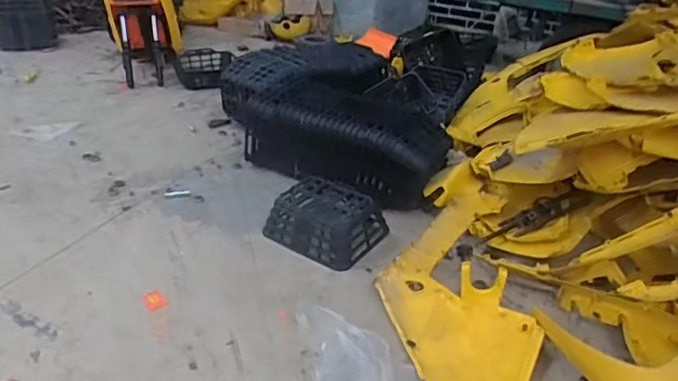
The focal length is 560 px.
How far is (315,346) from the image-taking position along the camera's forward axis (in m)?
1.275

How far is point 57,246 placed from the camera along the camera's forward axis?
156.6 centimetres

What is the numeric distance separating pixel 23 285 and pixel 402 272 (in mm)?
963

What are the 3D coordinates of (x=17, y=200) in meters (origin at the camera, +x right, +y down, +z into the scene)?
(-1.003, 0.032, 1.760)

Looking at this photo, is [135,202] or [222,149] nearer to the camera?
[135,202]

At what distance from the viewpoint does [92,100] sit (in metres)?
2.565

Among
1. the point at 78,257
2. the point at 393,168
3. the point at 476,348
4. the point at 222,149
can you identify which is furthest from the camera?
the point at 222,149

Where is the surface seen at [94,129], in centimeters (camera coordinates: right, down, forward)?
(-98.8, -24.4, 227.3)

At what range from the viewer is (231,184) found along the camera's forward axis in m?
1.899

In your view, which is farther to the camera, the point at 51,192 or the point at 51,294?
the point at 51,192

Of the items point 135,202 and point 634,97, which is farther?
point 135,202

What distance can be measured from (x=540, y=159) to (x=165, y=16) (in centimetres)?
192.0

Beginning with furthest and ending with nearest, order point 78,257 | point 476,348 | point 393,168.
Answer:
point 393,168
point 78,257
point 476,348

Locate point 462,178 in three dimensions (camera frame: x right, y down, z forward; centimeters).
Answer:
(38.5, -3.7, 176.2)

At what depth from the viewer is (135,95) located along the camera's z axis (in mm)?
2651

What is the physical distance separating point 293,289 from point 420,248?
14.54 inches

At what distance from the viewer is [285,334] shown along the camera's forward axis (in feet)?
4.289

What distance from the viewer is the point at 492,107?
210.3cm

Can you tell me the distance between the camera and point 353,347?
1.271 m

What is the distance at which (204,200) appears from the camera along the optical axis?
181.3 centimetres

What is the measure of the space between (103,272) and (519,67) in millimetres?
1792

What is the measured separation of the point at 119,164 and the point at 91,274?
25.79 inches

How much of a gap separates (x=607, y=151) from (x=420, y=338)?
2.237ft
